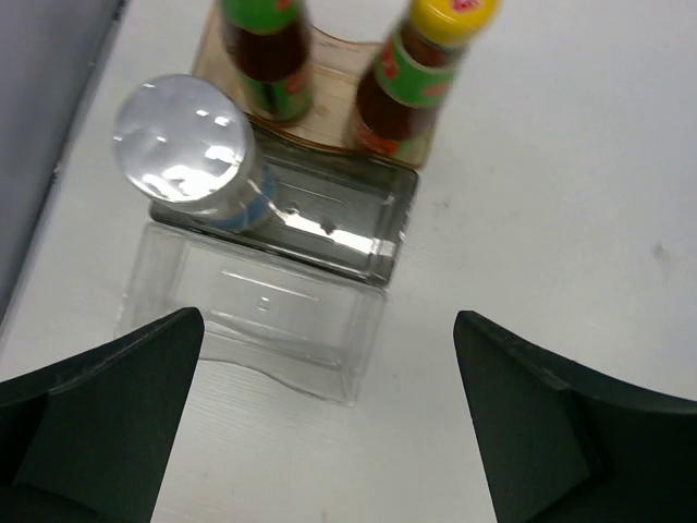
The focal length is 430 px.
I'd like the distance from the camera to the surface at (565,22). about 14.1in
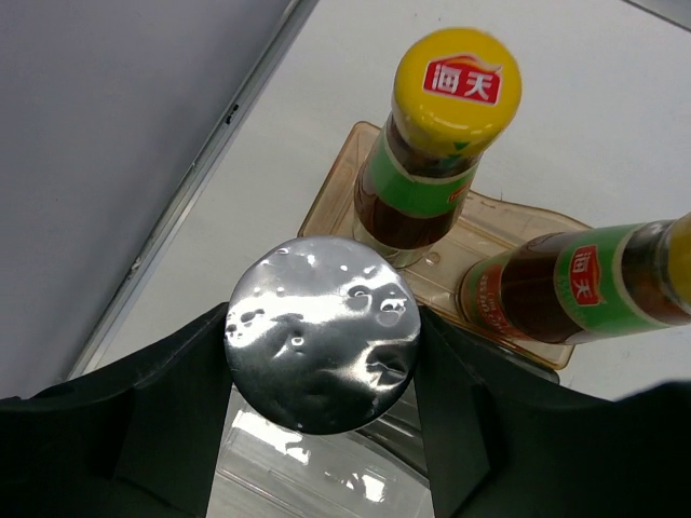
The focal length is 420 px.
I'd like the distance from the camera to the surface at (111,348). about 11.5in
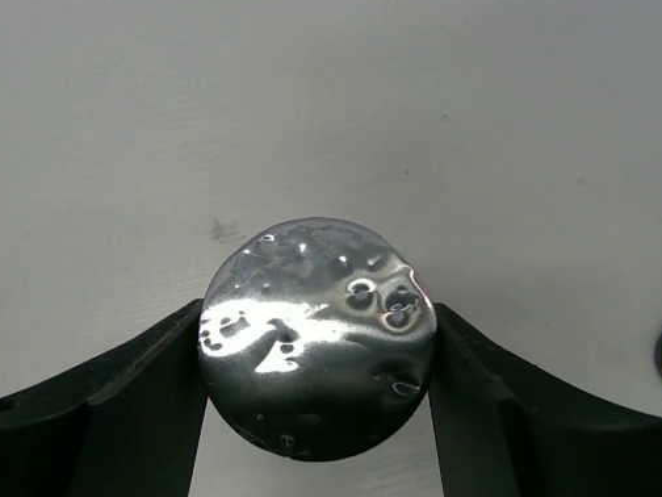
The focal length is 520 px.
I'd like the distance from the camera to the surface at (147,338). about 4.5in
